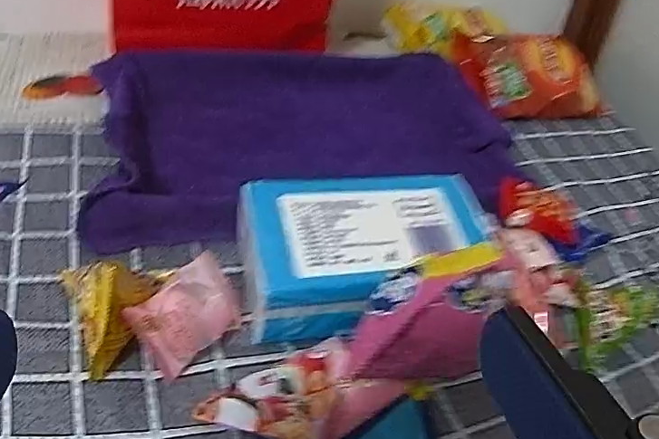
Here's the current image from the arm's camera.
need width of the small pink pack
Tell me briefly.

Around 0.045 m, I'd say.

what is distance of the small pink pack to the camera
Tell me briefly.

Roughly 0.308 m from the viewpoint.

